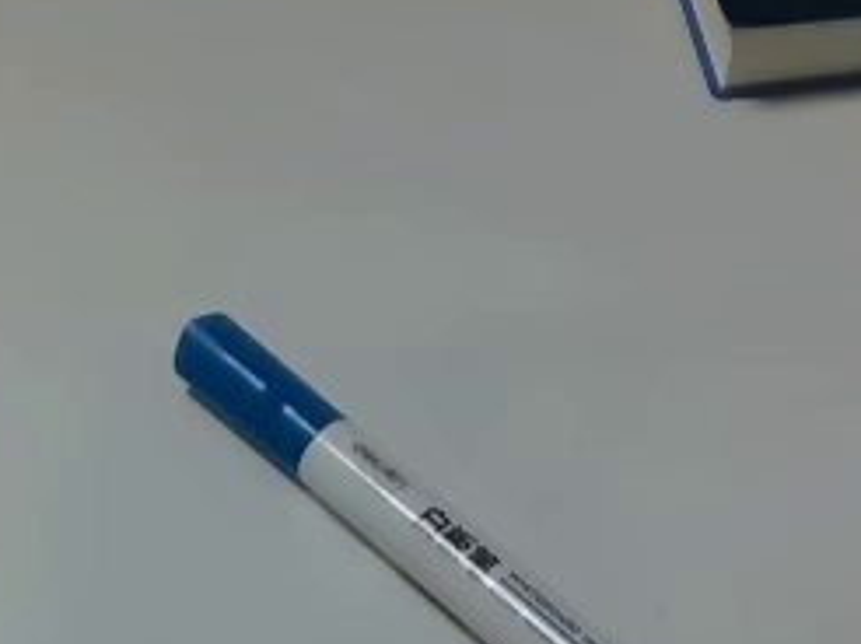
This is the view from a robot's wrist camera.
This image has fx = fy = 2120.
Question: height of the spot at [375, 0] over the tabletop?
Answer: 0 millimeters

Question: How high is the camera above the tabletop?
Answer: 332 millimeters

